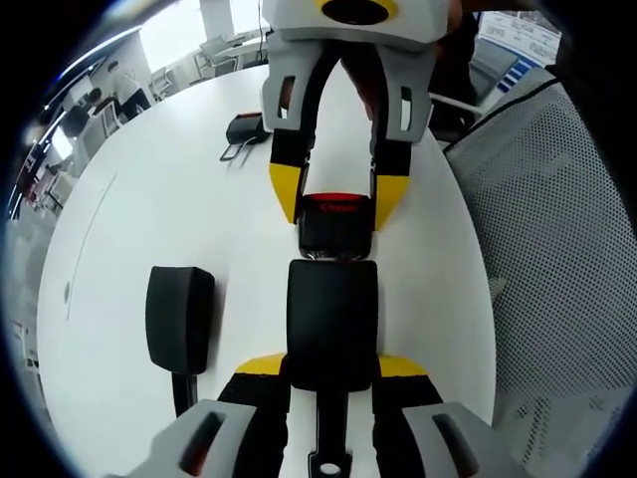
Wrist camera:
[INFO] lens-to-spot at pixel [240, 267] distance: 14.8 cm.
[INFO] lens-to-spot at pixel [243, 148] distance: 20.5 cm.
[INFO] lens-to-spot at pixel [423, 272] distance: 14.6 cm.
